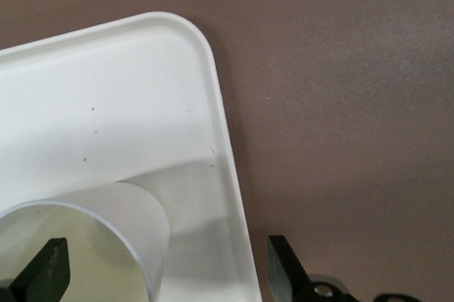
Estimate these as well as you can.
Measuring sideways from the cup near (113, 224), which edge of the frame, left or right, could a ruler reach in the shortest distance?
left
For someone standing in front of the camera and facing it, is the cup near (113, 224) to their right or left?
right
